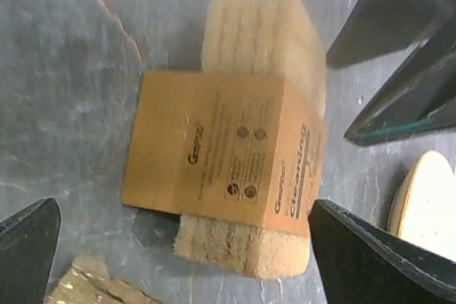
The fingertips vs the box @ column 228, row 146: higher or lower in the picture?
Lower.
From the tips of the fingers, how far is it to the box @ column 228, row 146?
3.3 in.
